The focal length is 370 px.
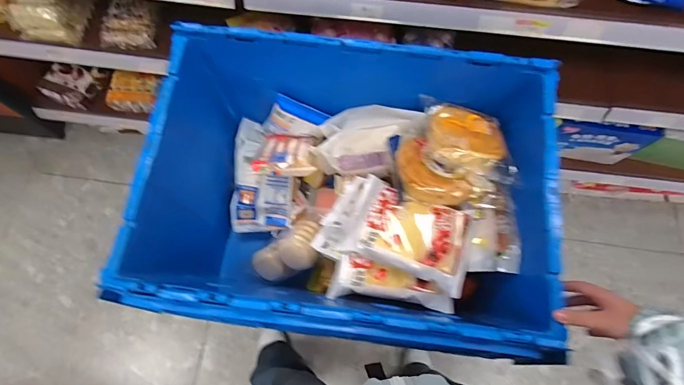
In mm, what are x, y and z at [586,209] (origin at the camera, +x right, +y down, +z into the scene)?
(954, 67, 1444)

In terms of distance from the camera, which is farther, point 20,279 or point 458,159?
point 20,279

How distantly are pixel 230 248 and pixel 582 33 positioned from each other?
0.849 metres

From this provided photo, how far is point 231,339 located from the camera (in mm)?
1255

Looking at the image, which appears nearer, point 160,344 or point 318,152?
point 318,152

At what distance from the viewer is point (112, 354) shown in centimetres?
127.1

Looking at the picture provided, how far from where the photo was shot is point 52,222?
1468 millimetres

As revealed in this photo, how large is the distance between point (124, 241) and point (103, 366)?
3.449 ft

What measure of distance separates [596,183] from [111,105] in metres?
1.808

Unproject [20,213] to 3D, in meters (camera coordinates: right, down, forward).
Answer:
(-1.292, 0.083, 1.487)

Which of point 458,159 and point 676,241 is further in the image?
point 676,241

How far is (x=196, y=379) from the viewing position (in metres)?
1.247

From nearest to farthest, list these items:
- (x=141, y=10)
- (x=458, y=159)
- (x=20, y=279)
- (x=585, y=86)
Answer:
(x=458, y=159)
(x=585, y=86)
(x=141, y=10)
(x=20, y=279)

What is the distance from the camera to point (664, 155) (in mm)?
1181

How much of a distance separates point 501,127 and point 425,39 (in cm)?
48.2

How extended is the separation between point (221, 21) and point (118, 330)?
111.6 centimetres

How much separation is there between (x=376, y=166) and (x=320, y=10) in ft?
1.161

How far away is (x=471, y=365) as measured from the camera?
1271mm

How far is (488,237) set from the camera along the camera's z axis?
55.9 cm

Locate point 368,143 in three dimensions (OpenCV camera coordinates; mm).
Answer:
(46, -85, 645)

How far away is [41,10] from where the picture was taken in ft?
3.110

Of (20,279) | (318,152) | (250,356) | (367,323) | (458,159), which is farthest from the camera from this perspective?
(20,279)

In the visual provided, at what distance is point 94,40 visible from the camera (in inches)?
42.46
